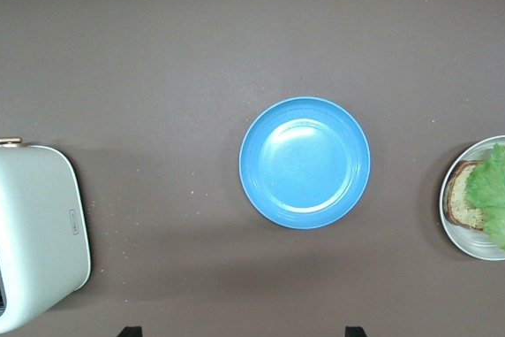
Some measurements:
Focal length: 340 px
Q: Would telling the robot to swing its gripper rightward in the camera frame send it toward it or away from it, with respect to the toaster?
A: Away from it
Q: Would the toaster sit on the right once the photo is rotated through 180 degrees?
A: Yes
